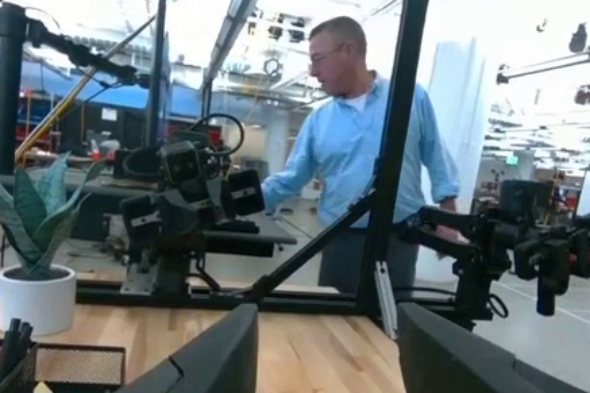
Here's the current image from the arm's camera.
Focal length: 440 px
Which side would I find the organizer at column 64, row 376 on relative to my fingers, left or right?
left

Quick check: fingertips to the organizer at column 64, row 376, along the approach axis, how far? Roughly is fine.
10 in

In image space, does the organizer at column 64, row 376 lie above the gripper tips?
no

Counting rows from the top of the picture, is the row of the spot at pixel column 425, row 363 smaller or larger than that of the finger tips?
larger

